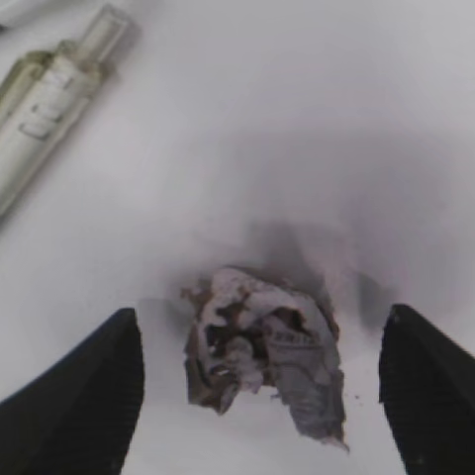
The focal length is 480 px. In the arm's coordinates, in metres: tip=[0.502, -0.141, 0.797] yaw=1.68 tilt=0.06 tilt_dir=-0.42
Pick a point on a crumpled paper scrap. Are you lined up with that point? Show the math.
Crumpled paper scrap: at (261, 360)
Where the gripper would land: (258, 320)
Error right in the image ≈ 0.001 m
Error up in the image ≈ -0.001 m
Image right, in the arm's axes = (cos(yaw), sin(yaw)) = (cos(1.68), sin(1.68)) = (-0.109, 0.994)
Image up, in the arm's axes = (-sin(yaw), cos(yaw)) = (-0.994, -0.109)
Move = error right × image right + error up × image up = 0.001 × (-0.109, 0.994) + (-0.001) × (-0.994, -0.109) = (0.001, 0.001) m
Target = tip + move = (0.502, -0.141) + (0.001, 0.001) = (0.503, -0.140) m
Distance to move = √(0.001² + 0.001²) = 0.001 m
Lined up (within 0.02 m)? 0.001 < 0.02, so yes
